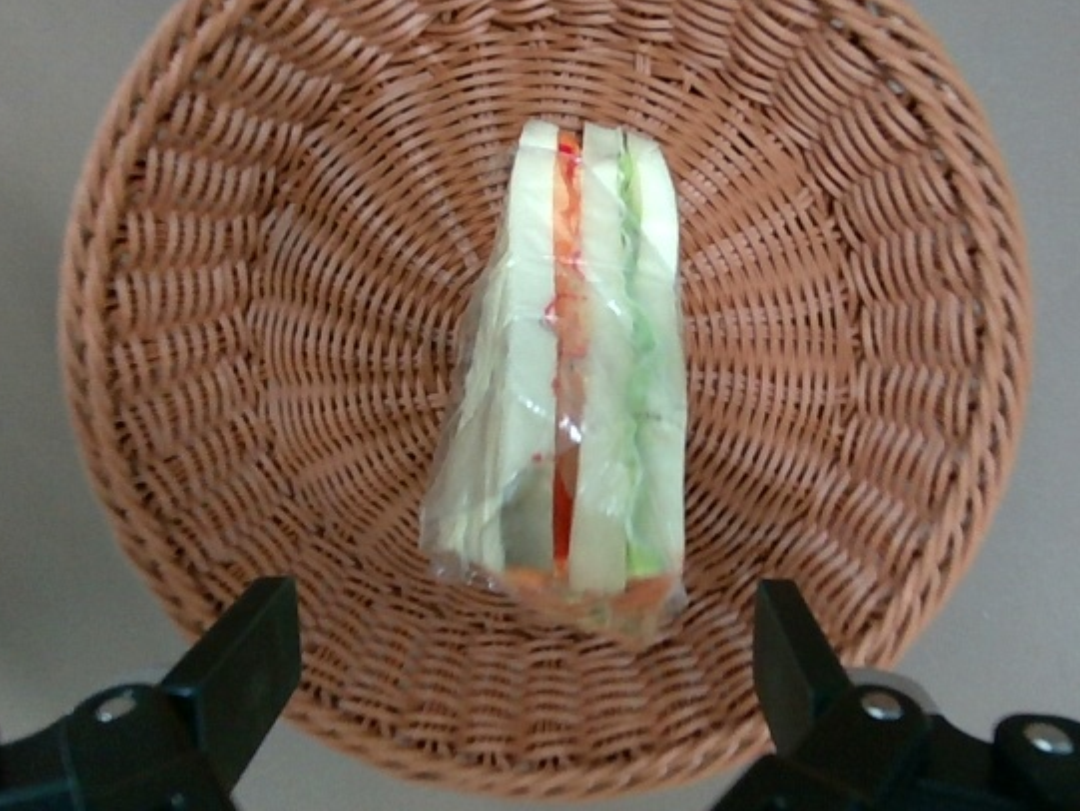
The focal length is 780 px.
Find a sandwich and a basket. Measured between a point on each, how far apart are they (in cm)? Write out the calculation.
Sandwich: pixel (573, 392), depth ≈ 18.6 cm
Basket: pixel (206, 250), depth ≈ 26.0 cm
Offset across the image ≈ 13.3 cm
Depth offset = 26.0 - 18.6 = 7.4 cm
Distance = sqrt(offset across the image^2 + depth offset^2) = sqrt(13.3^2 + 7.4^2) = 15.2 cm
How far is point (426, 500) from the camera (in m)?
0.257
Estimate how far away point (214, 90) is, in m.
0.236
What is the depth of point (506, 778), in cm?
25.4
